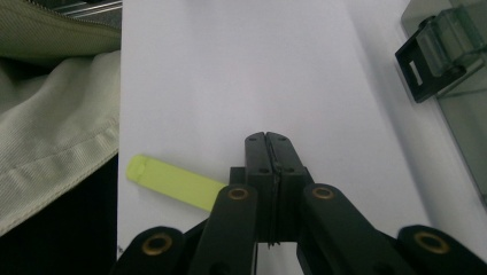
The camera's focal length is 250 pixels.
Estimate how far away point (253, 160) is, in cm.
8.1
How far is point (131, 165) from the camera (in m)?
0.117
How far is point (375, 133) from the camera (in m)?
0.114
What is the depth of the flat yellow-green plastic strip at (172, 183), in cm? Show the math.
Actual span: about 1.3 cm
Opposite edges: (168, 195), (179, 168)
Span in pixels = sqrt((179 - 168)^2 + (195 - 168)^2) = 29 px
Depth = focal length * actual span / span in pixels = 250 * 1.3 / 29 = 11.2 cm
